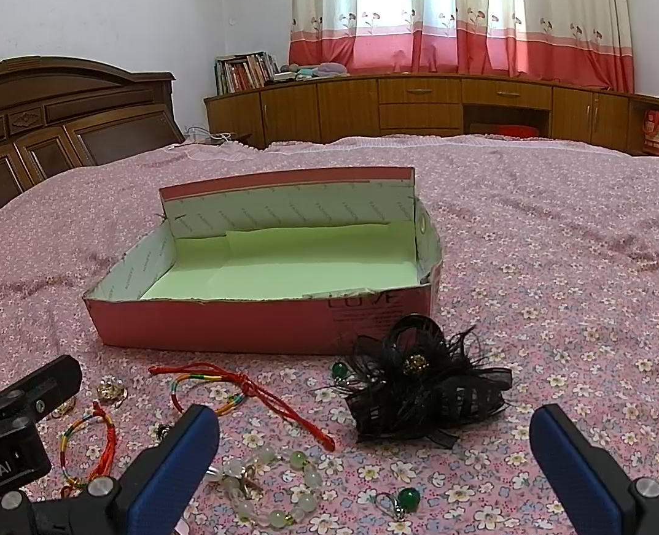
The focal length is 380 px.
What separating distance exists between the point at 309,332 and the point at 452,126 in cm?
222.6

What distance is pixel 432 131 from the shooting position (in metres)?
2.15

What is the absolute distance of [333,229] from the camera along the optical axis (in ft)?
1.21

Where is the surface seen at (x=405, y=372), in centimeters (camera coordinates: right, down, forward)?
(3.5, 4.8, 16.7)

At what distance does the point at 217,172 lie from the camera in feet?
2.46

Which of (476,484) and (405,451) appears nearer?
(476,484)

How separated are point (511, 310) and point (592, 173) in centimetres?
38.5

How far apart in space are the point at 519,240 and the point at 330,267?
0.18 metres

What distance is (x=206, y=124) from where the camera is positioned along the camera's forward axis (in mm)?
2314

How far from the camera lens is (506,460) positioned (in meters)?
0.14

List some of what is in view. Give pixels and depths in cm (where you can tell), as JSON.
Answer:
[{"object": "pale bead bracelet", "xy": [274, 488]}, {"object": "floral pink bedspread", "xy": [648, 304], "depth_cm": 21.7}, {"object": "black feather hairpiece", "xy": [427, 384], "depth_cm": 16.1}, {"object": "green earring", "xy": [406, 500], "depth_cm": 13.3}]

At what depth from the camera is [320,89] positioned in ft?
7.07

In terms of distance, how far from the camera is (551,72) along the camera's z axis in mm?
2108

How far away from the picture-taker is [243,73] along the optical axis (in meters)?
2.37

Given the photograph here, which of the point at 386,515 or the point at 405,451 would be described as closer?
the point at 386,515

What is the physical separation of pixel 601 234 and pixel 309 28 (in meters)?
2.61

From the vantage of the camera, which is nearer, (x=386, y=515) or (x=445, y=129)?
(x=386, y=515)

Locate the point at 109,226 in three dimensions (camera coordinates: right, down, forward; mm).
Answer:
(-389, -80, 581)
